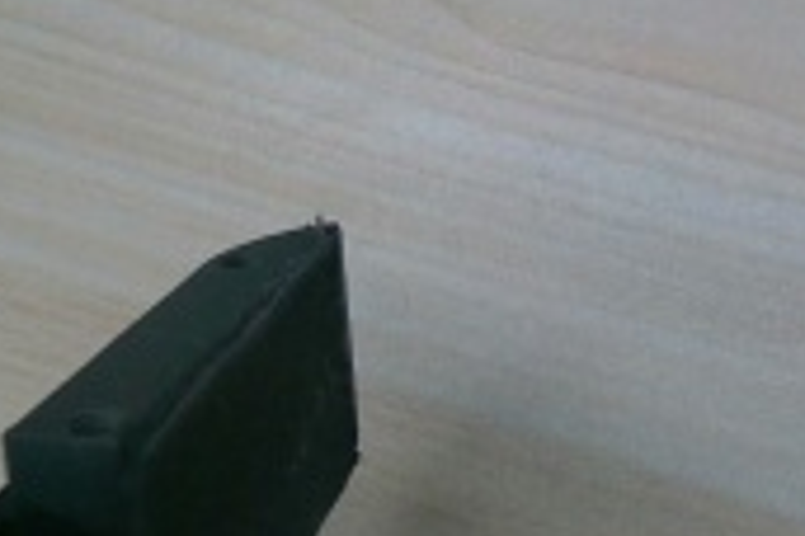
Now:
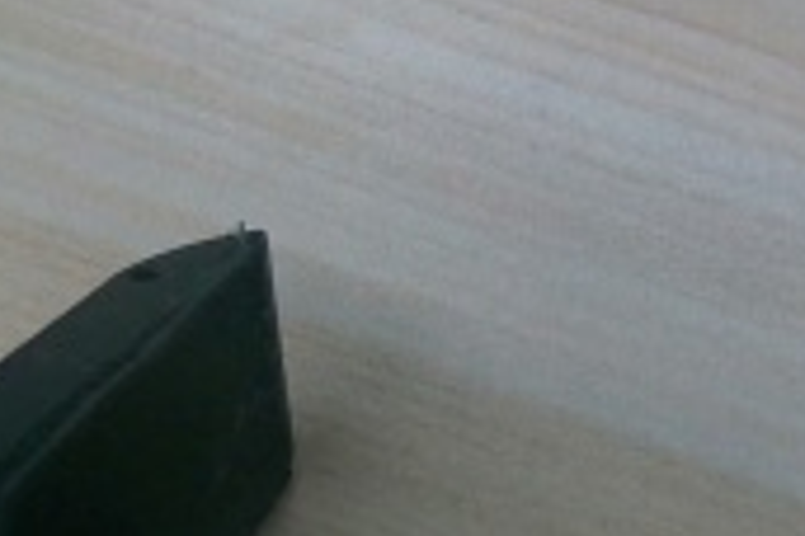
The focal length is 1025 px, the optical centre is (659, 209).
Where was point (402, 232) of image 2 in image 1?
[419, 287]
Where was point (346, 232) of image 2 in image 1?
[369, 290]
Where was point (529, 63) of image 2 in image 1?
[531, 129]
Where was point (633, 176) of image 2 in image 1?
[624, 224]
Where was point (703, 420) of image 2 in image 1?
[690, 443]
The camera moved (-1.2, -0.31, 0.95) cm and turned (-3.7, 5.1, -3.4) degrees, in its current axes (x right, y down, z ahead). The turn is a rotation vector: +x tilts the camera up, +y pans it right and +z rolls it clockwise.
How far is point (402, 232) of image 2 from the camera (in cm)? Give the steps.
Match in image 1: (419, 287)
Lens distortion: small
With the camera's turn undone = (419, 287) rotated by (3.7, -5.1, 3.4) degrees = (319, 204)
Disparity in x = 319 - 402 = -83 px
Pixels from centre = 319 - 659 = -340 px
Depth = (focal length × move right - pixels from centre × move ahead) / disparity = (1025 × (-1.2) - (-340) × 0.95) / (-83) = (-1230 - (-323)) / (-83) = -907 / (-83) = 10.9 cm
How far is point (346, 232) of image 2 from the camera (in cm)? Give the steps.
Match in image 1: (369, 290)
Lens distortion: small
With the camera's turn undone = (369, 290) rotated by (3.7, -5.1, 3.4) degrees = (266, 205)
Disparity in x = 266 - 346 = -80 px
Pixels from centre = 266 - 659 = -393 px
Depth = (focal length × move right - pixels from centre × move ahead) / disparity = (1025 × (-1.2) - (-393) × 0.95) / (-80) = (-1230 - (-373.35)) / (-80) = -856.65 / (-80) = 10.7 cm
